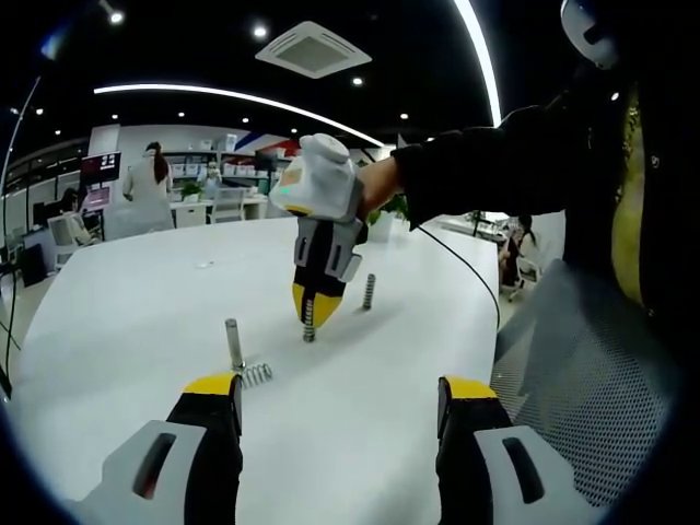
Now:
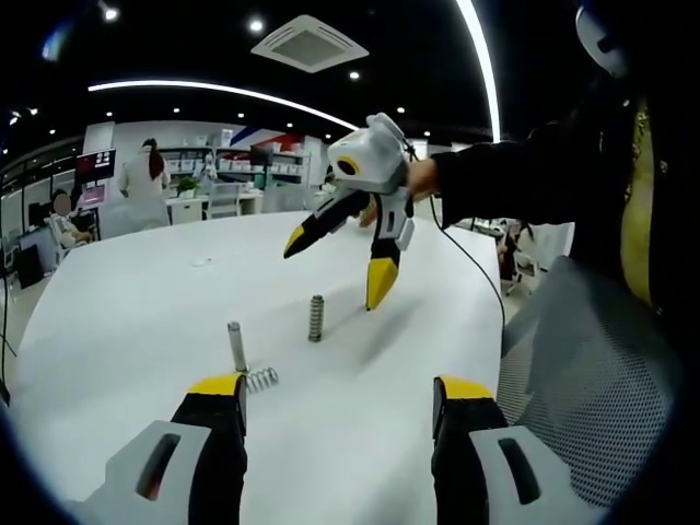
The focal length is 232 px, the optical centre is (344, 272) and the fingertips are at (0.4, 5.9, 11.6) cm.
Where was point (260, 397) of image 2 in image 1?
[255, 393]
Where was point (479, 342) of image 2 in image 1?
[474, 345]
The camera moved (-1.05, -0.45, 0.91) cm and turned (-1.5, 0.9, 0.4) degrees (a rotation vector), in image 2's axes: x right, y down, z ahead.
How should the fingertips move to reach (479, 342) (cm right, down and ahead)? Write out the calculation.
Same point in image 1: (474, 345)
Lens distortion: too large to triangulate
Depth by eye ≈ 28.7 cm
Right of the camera ≈ 19.7 cm
Down from the camera ≈ 10.3 cm
From the fingertips = (right, down, depth) − fingertips = (19.7, 10.3, 28.7) − (0.4, 5.9, 11.6) = (19.3, 4.4, 17.1) cm
Between the fingers? no
